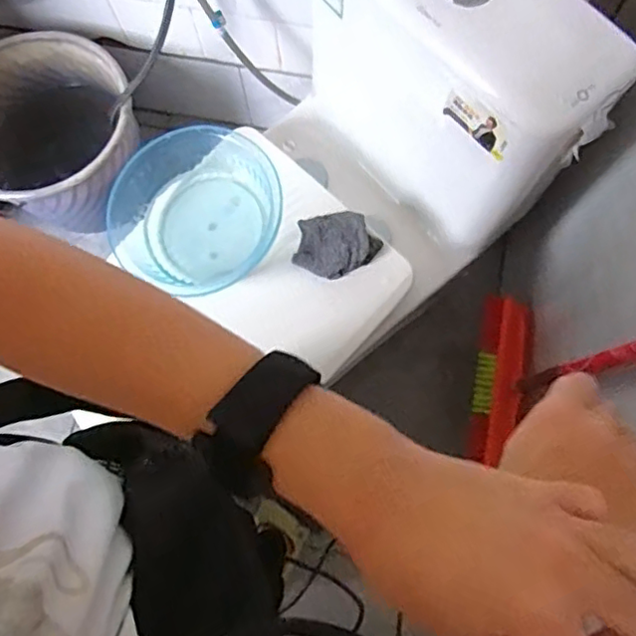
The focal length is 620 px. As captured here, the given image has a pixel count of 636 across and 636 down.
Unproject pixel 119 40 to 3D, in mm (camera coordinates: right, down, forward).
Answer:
(-393, -552, 1185)

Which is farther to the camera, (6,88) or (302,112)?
(6,88)

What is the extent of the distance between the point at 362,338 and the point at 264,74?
2.085ft

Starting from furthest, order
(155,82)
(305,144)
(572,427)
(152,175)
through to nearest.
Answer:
(155,82), (305,144), (152,175), (572,427)

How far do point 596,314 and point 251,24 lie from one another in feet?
2.460

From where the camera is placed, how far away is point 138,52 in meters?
1.214

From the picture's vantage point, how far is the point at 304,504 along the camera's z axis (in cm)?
24.2

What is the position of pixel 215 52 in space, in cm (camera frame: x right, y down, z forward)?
(-20.0, -51.8, 116.1)

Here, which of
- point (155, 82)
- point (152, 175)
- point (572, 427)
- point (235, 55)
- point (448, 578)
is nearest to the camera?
point (448, 578)

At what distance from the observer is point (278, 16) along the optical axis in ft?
3.365

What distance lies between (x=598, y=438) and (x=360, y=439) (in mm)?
133

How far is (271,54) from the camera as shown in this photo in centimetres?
113.6

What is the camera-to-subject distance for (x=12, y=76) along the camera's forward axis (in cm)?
119.5

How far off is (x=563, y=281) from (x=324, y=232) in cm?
36.9

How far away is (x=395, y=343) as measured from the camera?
118.8 centimetres

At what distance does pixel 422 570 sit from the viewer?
229 mm

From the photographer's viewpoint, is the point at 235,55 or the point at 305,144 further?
the point at 235,55

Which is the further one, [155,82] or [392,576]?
[155,82]

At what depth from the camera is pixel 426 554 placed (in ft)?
0.753

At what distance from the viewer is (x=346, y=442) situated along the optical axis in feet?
0.799

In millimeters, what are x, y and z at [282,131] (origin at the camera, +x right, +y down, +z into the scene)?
(-58, -303, 979)

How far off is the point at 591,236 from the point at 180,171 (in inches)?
23.16

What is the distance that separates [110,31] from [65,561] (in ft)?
3.615
